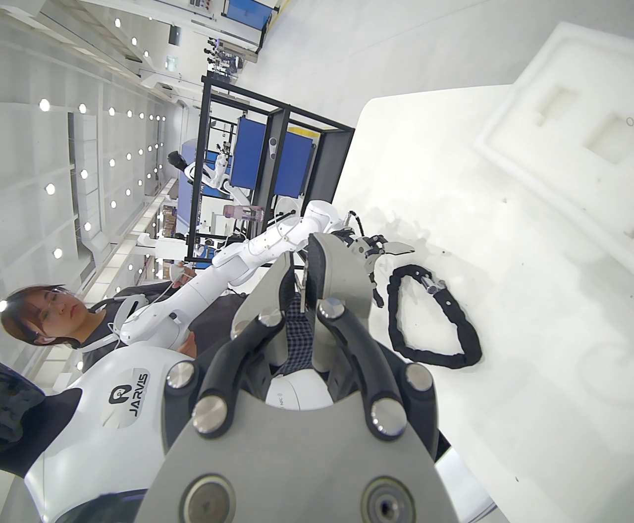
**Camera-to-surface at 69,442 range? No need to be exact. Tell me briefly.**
Close to 29 cm.

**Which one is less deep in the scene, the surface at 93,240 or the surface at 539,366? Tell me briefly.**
Pretty sure it's the surface at 539,366.

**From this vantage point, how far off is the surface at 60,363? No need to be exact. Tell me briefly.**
It's roughly 398 cm from the lens.

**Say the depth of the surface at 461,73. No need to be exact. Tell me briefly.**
I'd estimate 107 cm.

